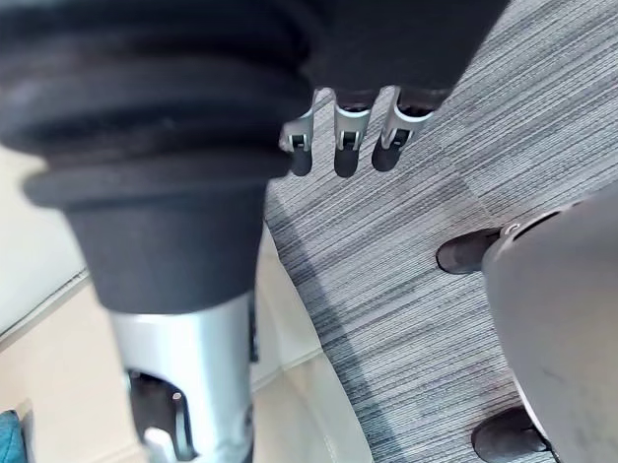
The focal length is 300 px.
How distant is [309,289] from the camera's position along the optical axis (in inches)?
23.58

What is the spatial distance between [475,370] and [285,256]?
1.295 feet

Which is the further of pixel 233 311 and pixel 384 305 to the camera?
pixel 384 305

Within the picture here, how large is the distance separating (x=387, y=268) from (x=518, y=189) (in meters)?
0.248

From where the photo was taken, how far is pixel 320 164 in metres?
0.632

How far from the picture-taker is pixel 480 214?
0.515 metres

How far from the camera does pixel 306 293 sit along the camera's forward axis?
59.9 cm

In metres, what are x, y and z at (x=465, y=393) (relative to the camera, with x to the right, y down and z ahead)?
(0.260, 0.270, 0.490)

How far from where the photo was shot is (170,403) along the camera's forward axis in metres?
0.061

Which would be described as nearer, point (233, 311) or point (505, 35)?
point (233, 311)

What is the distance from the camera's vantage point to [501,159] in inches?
20.37

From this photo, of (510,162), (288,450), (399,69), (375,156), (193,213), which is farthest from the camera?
(510,162)

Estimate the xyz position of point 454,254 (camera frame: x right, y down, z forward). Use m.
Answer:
(0.243, 0.039, 0.502)

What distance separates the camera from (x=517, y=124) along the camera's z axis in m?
0.517

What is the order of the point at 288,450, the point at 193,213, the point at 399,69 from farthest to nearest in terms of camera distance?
1. the point at 288,450
2. the point at 399,69
3. the point at 193,213

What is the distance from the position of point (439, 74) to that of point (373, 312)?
0.519 metres

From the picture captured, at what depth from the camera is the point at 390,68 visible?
0.243ft

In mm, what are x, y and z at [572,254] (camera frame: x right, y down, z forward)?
(134, 12, 154)

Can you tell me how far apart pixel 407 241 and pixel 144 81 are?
54.8cm

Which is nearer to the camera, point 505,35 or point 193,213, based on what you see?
point 193,213

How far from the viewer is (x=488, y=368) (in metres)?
0.483

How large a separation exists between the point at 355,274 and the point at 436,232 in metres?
0.163

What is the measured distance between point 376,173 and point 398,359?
0.348 m
